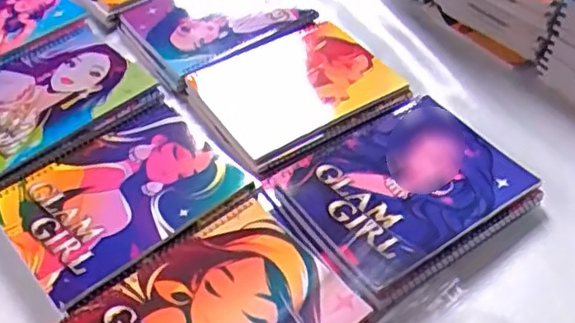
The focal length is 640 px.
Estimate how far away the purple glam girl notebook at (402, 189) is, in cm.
58.5
